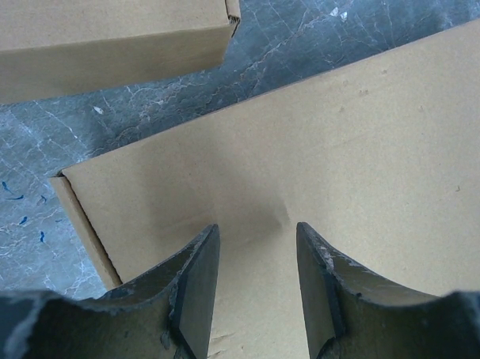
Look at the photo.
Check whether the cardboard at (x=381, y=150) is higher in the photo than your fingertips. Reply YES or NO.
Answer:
YES
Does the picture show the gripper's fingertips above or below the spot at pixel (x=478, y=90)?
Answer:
Below
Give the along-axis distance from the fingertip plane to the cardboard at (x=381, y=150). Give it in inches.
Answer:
Roughly 1.4in
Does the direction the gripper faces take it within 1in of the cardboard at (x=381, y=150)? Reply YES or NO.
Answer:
NO
